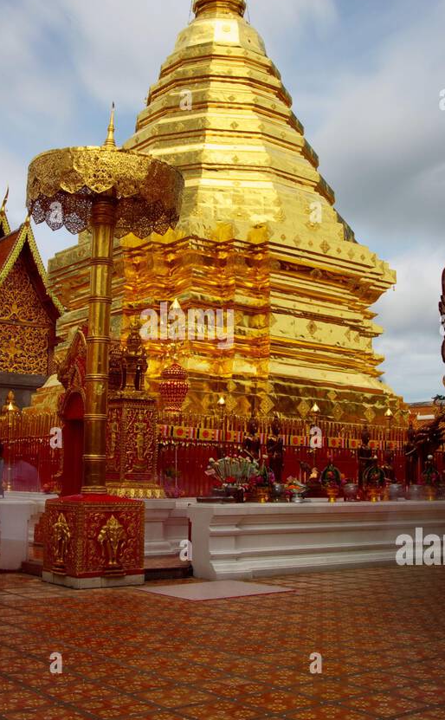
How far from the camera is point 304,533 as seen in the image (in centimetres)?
956

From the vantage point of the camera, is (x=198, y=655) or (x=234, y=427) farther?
(x=234, y=427)

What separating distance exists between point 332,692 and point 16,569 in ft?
17.9

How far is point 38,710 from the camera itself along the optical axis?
3.84 metres

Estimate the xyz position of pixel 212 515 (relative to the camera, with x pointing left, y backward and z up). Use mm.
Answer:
(102, -8531, -1568)

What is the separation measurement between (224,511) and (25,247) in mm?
12704

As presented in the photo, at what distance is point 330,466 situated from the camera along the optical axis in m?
10.9

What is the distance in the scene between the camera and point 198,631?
5808mm

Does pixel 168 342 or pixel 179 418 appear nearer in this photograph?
pixel 179 418

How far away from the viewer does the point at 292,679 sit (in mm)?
4542

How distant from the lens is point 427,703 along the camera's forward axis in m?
4.15

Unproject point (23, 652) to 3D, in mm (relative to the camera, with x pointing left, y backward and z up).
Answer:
(1192, -5003, -1755)

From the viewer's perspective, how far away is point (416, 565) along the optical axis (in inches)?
418

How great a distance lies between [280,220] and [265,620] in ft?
33.1

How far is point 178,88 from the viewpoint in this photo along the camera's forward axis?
1769 centimetres

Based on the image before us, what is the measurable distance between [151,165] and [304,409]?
6.79 meters

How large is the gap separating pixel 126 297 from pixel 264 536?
23.0ft

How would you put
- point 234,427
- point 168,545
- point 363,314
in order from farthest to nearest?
point 363,314
point 234,427
point 168,545

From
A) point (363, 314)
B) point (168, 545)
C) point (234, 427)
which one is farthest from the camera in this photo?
point (363, 314)

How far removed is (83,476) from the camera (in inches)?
308

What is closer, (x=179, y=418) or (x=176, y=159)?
(x=179, y=418)

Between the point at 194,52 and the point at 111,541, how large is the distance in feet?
42.9

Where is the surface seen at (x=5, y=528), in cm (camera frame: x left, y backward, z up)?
(234, -899, -181)
